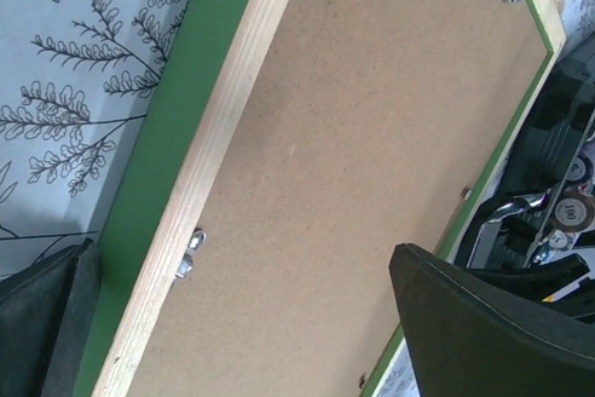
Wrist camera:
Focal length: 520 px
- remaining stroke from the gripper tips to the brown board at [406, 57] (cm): 10.4
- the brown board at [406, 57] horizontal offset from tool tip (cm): right 6.9
